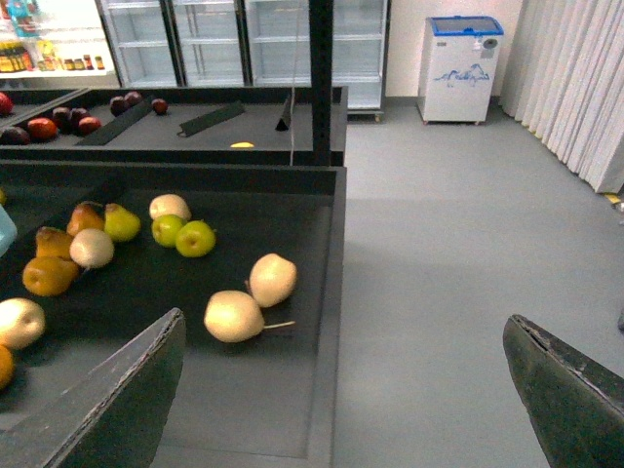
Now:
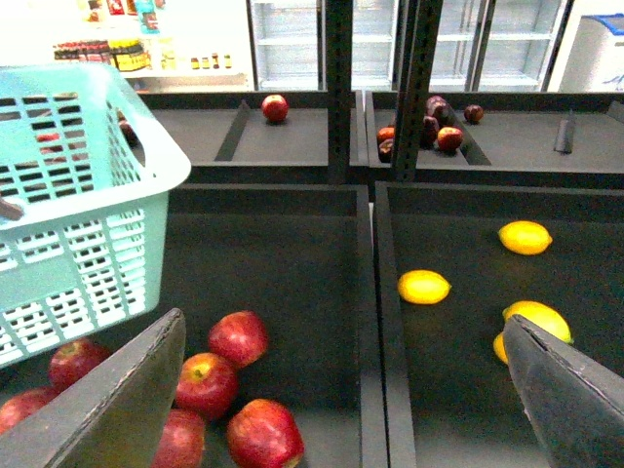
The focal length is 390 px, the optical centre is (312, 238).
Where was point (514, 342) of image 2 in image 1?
on the gripper
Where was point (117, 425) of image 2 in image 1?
on the gripper
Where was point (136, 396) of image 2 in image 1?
on the gripper
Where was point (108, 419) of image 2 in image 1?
on the gripper
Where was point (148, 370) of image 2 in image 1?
on the gripper
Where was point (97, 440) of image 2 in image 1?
on the gripper
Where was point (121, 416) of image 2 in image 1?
on the gripper
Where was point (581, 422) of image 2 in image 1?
on the gripper
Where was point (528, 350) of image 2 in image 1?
on the gripper
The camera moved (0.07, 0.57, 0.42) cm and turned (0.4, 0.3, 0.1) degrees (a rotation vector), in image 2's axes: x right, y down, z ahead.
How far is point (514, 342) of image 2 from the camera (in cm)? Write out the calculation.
In image 1: it moves with the camera, so can't triangulate
Depth by eye ≈ 9.7 cm
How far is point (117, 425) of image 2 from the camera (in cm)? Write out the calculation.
In image 1: it moves with the camera, so can't triangulate
Depth by eye ≈ 7.1 cm
